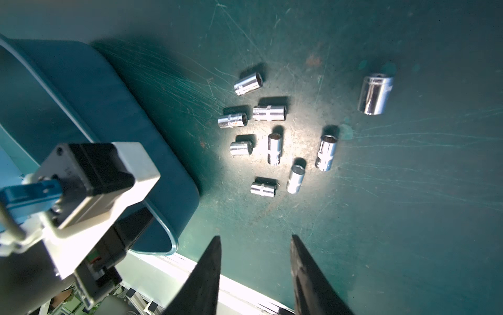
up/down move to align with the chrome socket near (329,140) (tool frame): 1.4 inches up.
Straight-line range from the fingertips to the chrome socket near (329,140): 3.6 inches.
